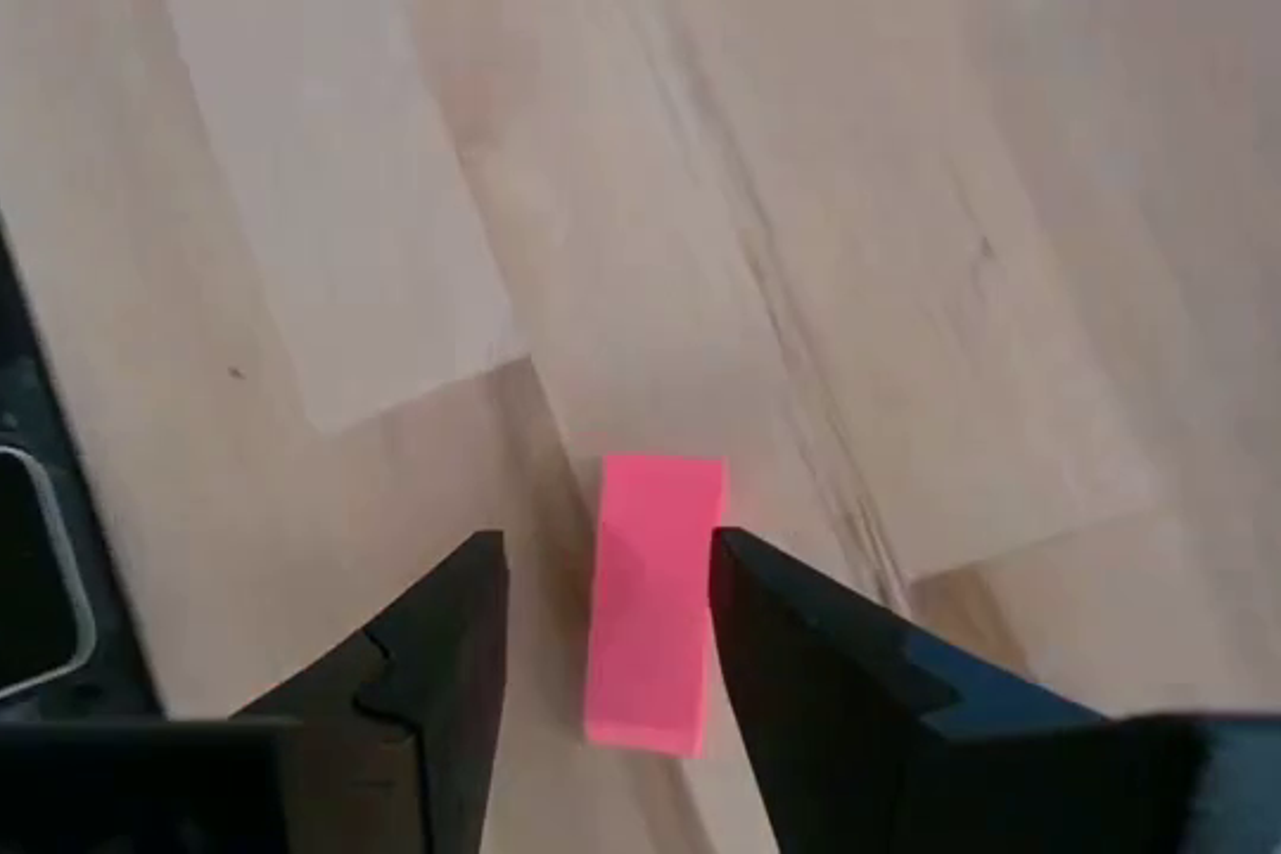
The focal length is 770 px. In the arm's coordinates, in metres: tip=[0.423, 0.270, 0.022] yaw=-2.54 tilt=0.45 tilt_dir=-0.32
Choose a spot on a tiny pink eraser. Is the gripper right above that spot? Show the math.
Tiny pink eraser: at (655, 601)
Spot straight below the gripper: (635, 544)
Gap right in the picture ≈ 0.004 m
Gap up in the picture ≈ -0.009 m
Picture right, in the arm's axes = (cos(yaw), sin(yaw)) = (cos(-2.54), sin(-2.54)) = (-0.824, -0.566)
Picture up, in the arm's axes = (-sin(yaw), cos(yaw)) = (0.566, -0.824)
Move = gap right · picture right + gap up · picture up = 0.004 · (-0.824, -0.566) + (-0.009) · (0.566, -0.824) = (-0.008, 0.005) m
Target = tip + move = (0.423, 0.270) + (-0.008, 0.005) = (0.415, 0.275) m
Length of the move = √((-0.008)² + 0.005²) = 0.009 m
Lined up (within 0.02 m)? 0.009 < 0.02, so yes
